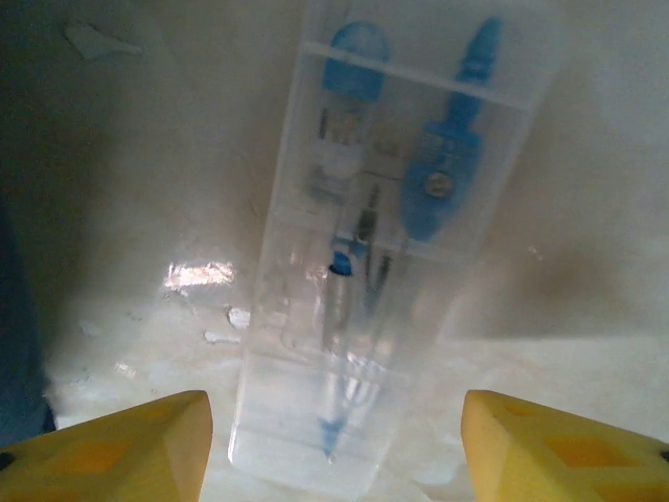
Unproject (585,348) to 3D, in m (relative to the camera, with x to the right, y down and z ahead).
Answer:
(0.064, 0.024, 0.103)

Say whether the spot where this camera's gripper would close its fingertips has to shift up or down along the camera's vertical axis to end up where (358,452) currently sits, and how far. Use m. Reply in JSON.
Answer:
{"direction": "down", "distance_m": 0.026}

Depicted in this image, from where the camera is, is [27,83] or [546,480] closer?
[546,480]

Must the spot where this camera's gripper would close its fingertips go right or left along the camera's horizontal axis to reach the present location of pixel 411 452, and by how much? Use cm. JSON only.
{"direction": "right", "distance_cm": 2.3}

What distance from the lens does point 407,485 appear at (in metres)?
0.133

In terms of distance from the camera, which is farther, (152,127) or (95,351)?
(95,351)

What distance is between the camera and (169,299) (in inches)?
4.31

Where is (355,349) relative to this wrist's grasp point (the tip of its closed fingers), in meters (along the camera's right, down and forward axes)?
(0.005, -0.010, 0.017)

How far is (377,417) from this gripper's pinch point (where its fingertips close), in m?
0.032

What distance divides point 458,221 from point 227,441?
101 mm

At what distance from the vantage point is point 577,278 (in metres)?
0.095

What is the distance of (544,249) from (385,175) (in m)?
0.040

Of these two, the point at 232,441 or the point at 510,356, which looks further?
the point at 232,441

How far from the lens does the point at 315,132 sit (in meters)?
0.086

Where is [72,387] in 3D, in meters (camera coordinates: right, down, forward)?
(-0.083, 0.042, 0.129)

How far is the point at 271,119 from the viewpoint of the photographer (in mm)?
86

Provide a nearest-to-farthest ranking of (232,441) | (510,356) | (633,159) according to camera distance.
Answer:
(633,159)
(510,356)
(232,441)

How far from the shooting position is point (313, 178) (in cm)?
9.0

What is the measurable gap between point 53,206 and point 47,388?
0.066m

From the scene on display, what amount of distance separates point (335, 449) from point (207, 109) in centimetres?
10.5

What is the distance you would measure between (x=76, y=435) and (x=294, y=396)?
61mm

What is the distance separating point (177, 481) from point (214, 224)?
0.054m

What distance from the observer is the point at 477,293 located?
3.90 inches

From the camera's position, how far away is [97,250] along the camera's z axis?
10.5 cm

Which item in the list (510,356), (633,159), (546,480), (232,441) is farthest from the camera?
(232,441)

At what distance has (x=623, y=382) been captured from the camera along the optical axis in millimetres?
107

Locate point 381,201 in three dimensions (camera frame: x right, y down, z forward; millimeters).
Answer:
(10, -12, 91)
